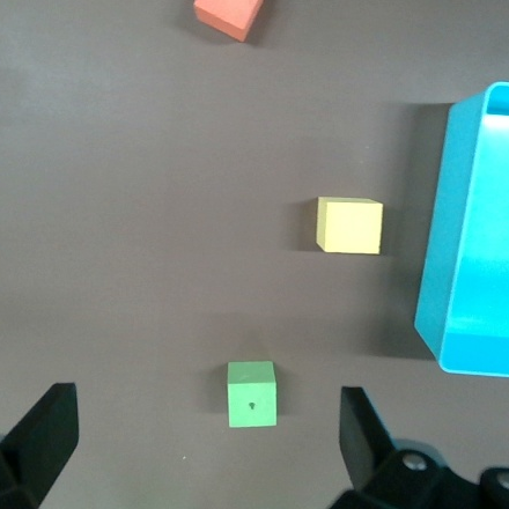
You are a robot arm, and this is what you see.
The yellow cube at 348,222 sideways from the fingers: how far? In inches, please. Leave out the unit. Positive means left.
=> -5.4
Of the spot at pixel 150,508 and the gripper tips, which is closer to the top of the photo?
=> the gripper tips
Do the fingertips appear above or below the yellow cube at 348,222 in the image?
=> below
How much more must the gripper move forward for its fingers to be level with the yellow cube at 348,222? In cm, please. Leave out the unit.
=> 35.9
